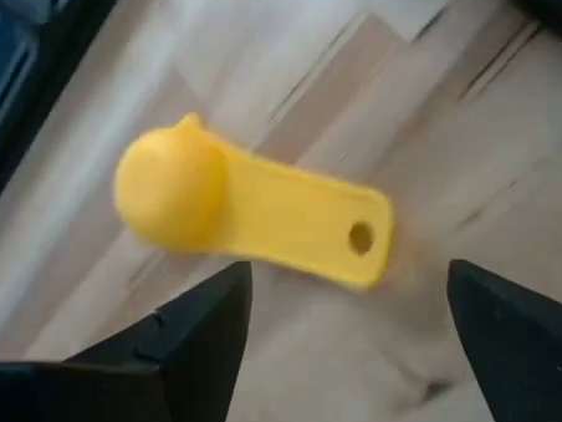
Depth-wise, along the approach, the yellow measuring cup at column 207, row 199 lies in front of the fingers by 2.0 in.
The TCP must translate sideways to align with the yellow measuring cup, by 2.1 in to the left.
